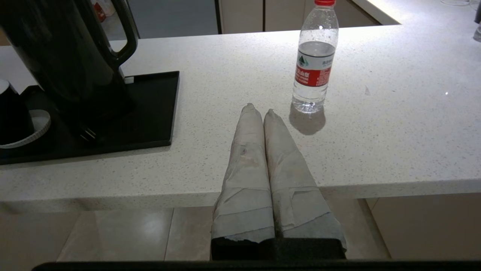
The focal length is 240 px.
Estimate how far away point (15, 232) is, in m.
0.902
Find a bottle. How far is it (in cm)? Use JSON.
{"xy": [314, 64], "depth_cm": 39.6}
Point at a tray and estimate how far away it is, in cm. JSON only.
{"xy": [150, 109], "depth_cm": 49.2}
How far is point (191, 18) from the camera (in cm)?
168.6
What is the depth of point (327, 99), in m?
0.489
